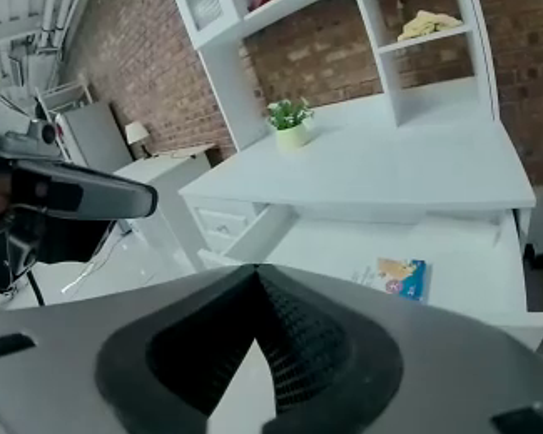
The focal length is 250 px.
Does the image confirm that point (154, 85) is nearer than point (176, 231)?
No

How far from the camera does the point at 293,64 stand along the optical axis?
103.1cm

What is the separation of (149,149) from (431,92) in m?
2.487

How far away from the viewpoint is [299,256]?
0.633 metres

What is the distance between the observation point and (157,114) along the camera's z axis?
6.344 feet

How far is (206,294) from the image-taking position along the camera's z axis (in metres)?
0.093

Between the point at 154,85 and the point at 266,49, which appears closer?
the point at 266,49

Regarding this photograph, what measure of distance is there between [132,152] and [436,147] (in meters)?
2.955

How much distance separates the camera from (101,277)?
6.857 ft

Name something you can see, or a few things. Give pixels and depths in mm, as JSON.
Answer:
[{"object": "packet", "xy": [403, 276], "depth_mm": 449}]

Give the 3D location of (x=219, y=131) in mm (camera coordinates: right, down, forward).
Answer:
(-357, -577, 1620)

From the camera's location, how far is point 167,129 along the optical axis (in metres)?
1.963

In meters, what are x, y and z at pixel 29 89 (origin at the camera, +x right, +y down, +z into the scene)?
(-4.311, -1.927, 2.937)

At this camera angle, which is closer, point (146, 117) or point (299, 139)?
point (299, 139)

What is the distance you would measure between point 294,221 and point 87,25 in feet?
10.113

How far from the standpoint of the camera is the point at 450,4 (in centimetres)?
55.6

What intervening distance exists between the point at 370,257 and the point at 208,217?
59.7 cm

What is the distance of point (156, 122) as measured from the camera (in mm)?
2025
